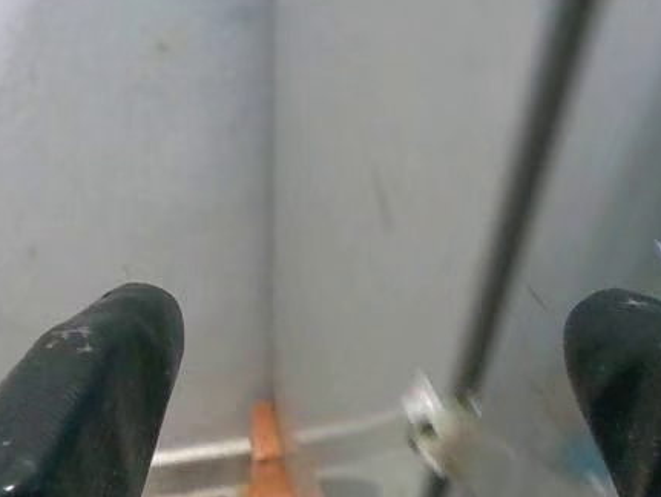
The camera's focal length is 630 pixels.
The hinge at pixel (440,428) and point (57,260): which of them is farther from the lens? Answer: Farther: point (57,260)
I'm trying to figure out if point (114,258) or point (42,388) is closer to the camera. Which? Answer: Point (42,388) is closer to the camera.
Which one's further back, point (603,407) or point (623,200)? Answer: That's point (623,200).
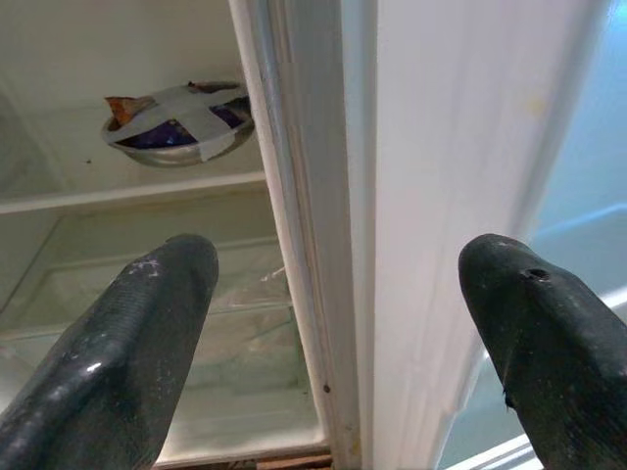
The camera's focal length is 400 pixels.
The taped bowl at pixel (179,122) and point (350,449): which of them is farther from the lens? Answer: Farther: point (350,449)
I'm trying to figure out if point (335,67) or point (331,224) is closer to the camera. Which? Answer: Point (335,67) is closer to the camera.
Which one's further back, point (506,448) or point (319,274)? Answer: That's point (506,448).
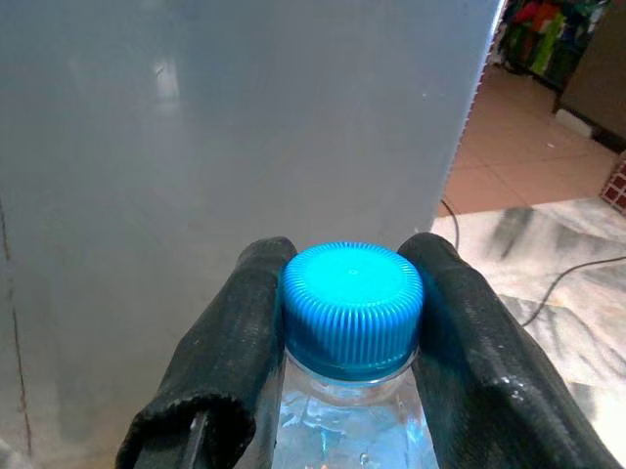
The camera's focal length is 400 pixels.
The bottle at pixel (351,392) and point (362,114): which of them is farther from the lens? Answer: Farther: point (362,114)
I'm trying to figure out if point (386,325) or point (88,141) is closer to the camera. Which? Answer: Point (386,325) is closer to the camera.
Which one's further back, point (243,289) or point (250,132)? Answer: That's point (250,132).
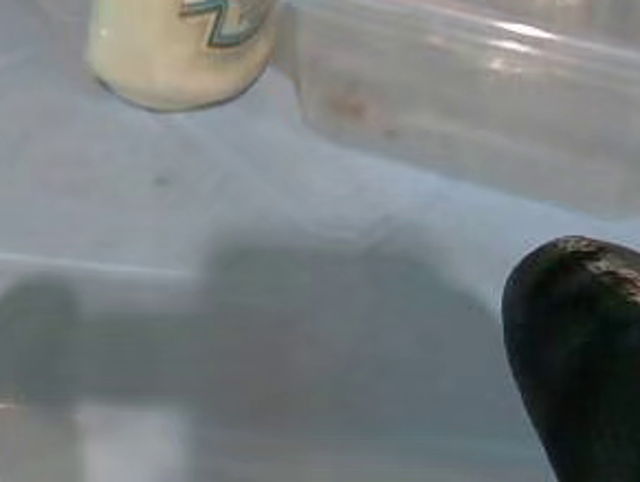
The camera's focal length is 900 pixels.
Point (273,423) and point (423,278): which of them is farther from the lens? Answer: Farther: point (423,278)
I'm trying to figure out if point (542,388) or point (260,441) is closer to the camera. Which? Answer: Point (542,388) is closer to the camera.
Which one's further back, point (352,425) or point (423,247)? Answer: That's point (423,247).
